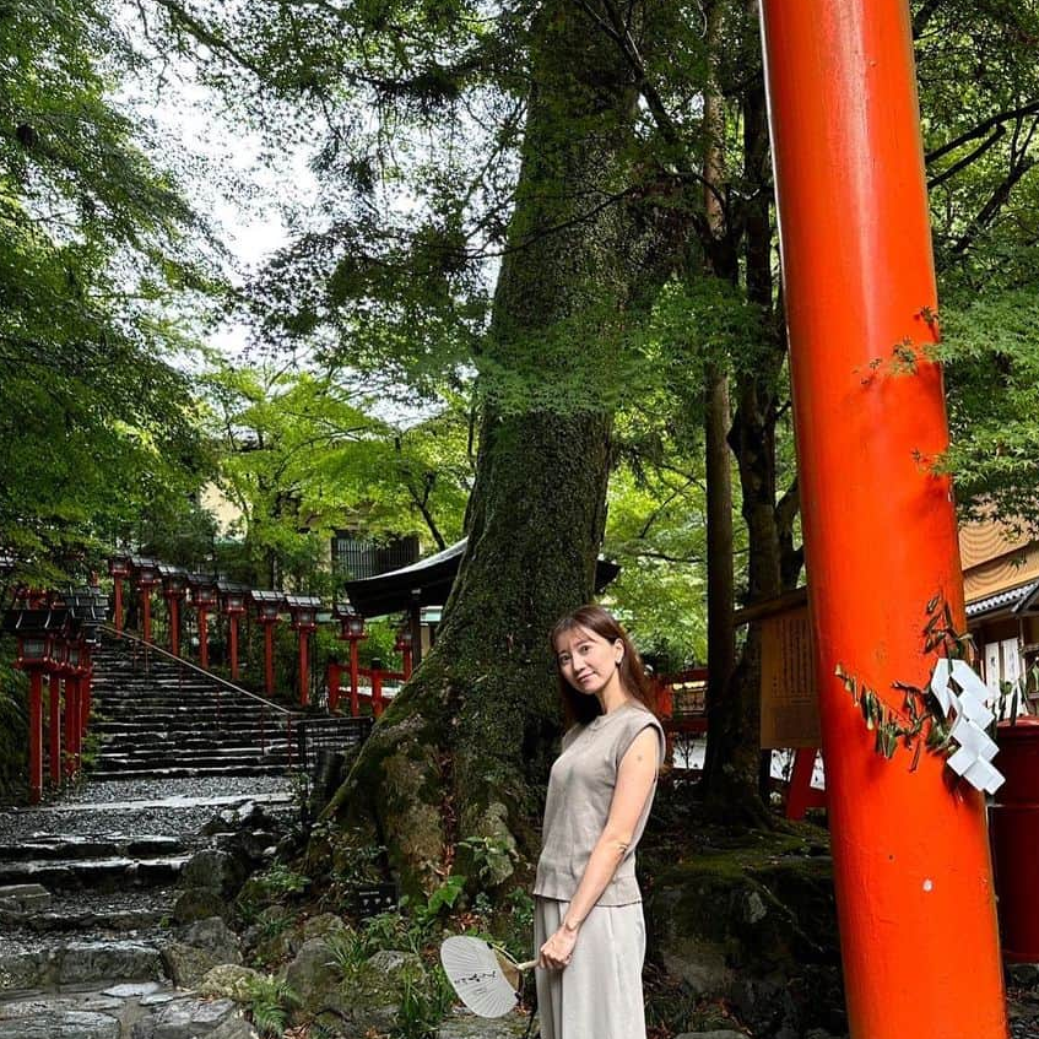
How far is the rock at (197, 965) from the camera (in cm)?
626.2
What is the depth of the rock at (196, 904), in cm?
718.8
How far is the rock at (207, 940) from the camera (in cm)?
657.0
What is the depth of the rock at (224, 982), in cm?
593.0
